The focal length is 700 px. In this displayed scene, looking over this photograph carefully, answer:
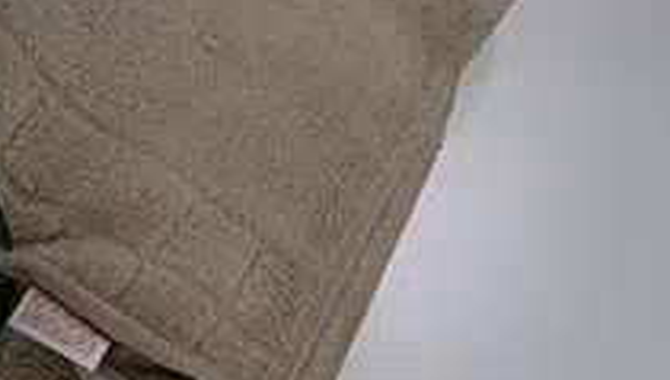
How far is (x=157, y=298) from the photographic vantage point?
0.21 metres

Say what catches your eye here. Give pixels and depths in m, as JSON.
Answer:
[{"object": "label", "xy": [59, 327], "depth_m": 0.185}]

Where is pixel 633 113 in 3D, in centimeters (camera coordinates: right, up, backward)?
(17.2, 4.3, -43.9)

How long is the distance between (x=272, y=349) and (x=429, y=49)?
15.4 centimetres

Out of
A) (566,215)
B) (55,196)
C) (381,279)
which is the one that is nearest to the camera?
(55,196)

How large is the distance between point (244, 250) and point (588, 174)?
0.761ft

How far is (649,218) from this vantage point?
41.7 cm

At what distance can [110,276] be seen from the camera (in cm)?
19.7

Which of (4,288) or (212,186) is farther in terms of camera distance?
(212,186)

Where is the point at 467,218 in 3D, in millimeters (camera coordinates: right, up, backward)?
(59, -14, -328)

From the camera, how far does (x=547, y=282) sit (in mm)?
348

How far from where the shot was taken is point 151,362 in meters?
0.20

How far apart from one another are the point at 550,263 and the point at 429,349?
9.6 cm

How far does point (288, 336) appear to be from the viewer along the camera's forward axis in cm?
23.6

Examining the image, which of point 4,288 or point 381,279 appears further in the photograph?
point 381,279

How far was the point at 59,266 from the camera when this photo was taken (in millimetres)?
188

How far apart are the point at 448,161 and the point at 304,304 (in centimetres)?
11.9

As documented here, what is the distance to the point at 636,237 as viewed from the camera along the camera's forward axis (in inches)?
15.87
